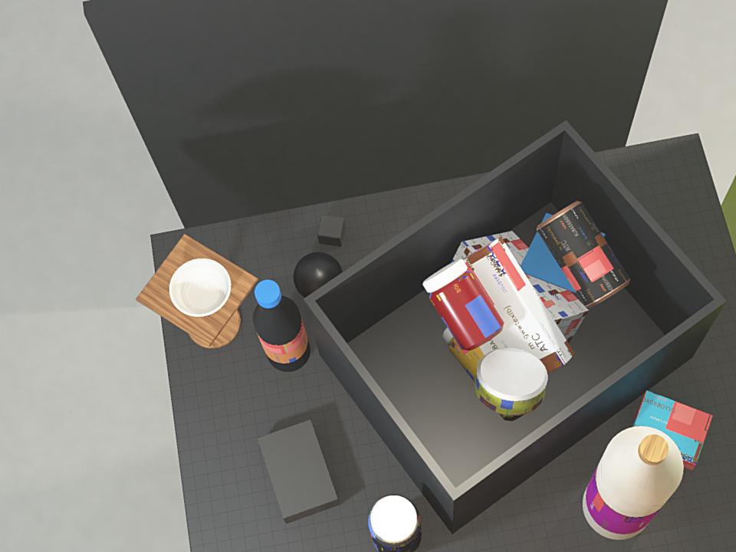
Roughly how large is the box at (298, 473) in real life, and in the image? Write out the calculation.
Actual size ≈ 11.6 cm
Opposite edges: (284, 428), (312, 514)
Size in the image = √((312 - 284)² + (514 - 428)²) = 90 px
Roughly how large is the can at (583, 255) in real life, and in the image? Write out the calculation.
Actual size ≈ 12.1 cm
Opposite edges: (557, 213), (609, 296)
Size in the image = √((609 - 557)² + (296 - 213)²) = 98 px
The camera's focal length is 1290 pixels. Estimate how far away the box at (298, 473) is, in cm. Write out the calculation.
Distance from the camera = focal length × actual size / size in the image = 1290 × 11.6 / 90 = 166.3 cm
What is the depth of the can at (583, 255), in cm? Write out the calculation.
Distance from the camera = focal length × actual size / size in the image = 1290 × 12.1 / 98 = 159.3 cm
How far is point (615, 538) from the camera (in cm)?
163.3
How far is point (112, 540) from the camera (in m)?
2.53
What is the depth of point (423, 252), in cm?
164.6
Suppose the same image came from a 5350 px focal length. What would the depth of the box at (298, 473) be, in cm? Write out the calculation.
Distance from the camera = focal length × actual size / size in the image = 5350 × 11.6 / 90 = 689.6 cm
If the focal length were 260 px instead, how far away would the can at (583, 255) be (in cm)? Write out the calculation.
Distance from the camera = focal length × actual size / size in the image = 260 × 12.1 / 98 = 32.1 cm
